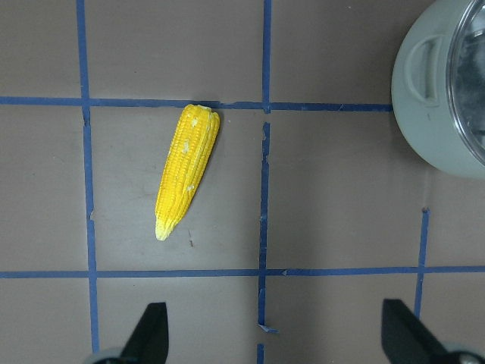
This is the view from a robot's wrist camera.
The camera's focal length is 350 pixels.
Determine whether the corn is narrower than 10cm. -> Yes.
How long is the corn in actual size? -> Roughly 18.5cm.
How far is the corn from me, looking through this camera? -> Roughly 43.8cm.
